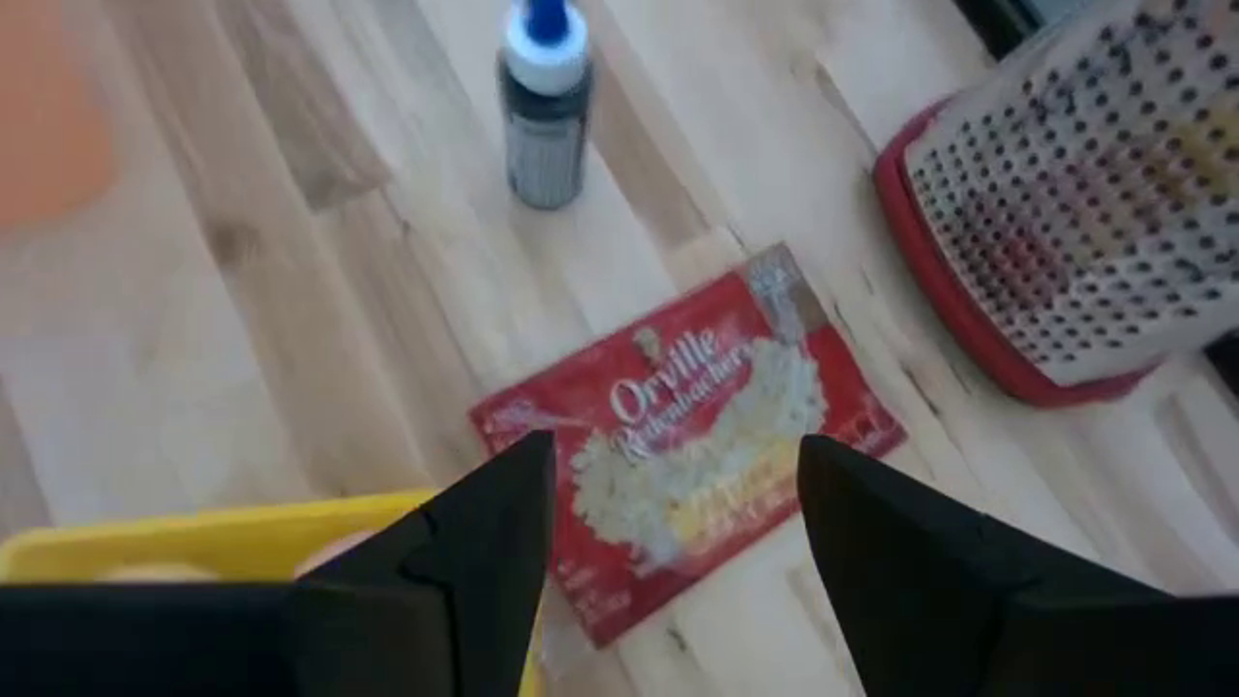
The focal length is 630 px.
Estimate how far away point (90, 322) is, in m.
0.258
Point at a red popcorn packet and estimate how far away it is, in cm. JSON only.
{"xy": [682, 461], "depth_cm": 26.0}
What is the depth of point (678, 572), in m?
0.249
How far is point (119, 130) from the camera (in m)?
0.279
